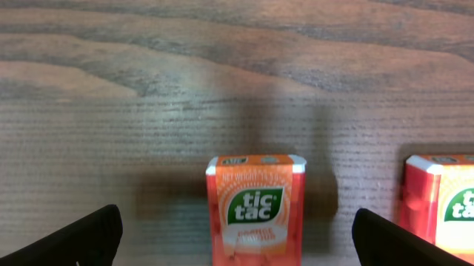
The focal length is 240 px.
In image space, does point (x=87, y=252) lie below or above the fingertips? Below.
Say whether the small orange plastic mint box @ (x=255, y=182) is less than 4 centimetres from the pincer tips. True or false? True.
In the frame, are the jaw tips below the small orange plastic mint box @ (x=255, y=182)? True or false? True.
